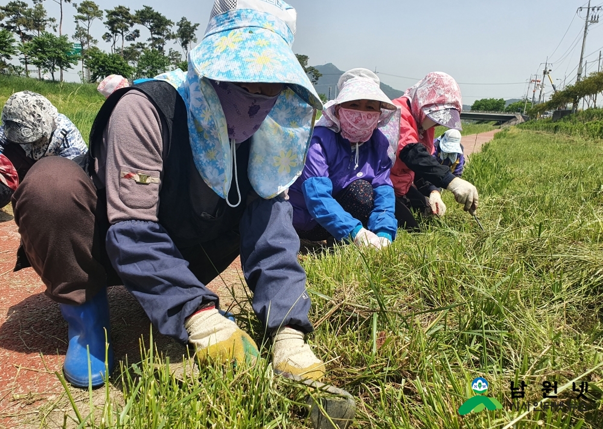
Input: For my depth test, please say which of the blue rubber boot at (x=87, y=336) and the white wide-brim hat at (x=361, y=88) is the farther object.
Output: white wide-brim hat
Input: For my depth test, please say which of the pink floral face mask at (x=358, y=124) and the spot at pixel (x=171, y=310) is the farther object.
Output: pink floral face mask at (x=358, y=124)
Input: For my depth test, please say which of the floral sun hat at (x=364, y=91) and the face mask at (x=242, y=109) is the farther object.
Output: floral sun hat
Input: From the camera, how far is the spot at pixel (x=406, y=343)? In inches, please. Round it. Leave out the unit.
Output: 56
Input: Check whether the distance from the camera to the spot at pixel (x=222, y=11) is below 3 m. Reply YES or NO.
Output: YES
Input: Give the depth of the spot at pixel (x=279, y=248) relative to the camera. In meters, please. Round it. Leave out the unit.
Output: 1.52
